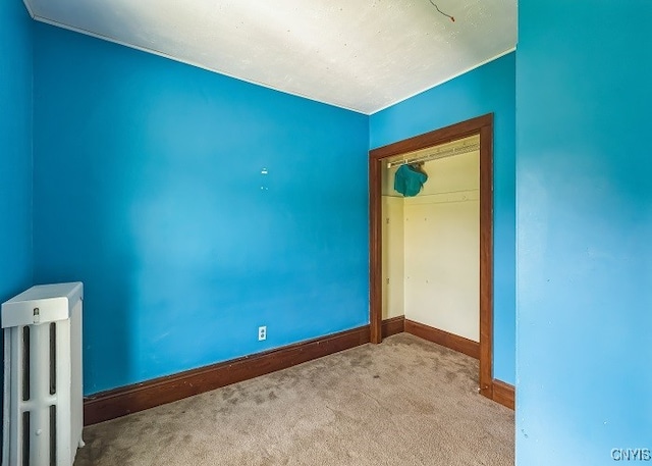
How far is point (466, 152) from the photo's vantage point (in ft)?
9.48

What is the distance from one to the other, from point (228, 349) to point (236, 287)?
1.59 feet

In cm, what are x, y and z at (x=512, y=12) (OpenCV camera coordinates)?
(104, -122, 160)

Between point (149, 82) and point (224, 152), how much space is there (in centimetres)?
64

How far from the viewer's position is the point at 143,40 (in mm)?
1834

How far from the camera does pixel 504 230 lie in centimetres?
203

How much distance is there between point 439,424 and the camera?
5.77 ft

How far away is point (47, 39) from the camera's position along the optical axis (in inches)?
66.0

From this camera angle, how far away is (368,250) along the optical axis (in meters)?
3.07

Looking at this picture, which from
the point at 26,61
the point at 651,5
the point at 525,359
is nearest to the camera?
the point at 651,5

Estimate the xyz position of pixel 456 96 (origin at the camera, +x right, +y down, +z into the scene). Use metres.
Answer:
(1.04, -1.09, 2.29)

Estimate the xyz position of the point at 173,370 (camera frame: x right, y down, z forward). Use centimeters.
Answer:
(-108, 98, 204)

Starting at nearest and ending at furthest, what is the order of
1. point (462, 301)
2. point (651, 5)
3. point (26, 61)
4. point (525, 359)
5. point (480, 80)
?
point (651, 5) → point (525, 359) → point (26, 61) → point (480, 80) → point (462, 301)

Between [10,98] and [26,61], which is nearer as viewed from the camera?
[10,98]

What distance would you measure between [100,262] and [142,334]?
546mm

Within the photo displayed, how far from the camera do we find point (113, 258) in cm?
184

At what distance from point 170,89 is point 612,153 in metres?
2.41

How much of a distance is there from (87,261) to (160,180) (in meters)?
0.66

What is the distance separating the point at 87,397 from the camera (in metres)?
1.77

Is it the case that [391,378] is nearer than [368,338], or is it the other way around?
[391,378]

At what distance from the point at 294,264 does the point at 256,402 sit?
1096mm

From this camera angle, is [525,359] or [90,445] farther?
[90,445]

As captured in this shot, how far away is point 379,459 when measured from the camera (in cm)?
149
